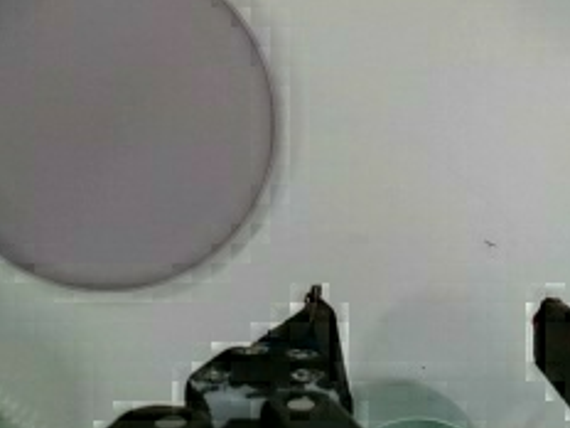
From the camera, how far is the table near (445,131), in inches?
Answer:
21.6 in
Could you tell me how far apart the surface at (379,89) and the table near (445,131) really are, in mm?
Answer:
58 mm
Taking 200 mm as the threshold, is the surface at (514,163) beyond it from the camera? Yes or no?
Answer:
yes
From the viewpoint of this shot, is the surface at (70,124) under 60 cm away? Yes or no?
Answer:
yes
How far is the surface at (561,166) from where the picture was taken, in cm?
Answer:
55.6 cm
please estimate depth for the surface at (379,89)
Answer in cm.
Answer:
54.0 cm
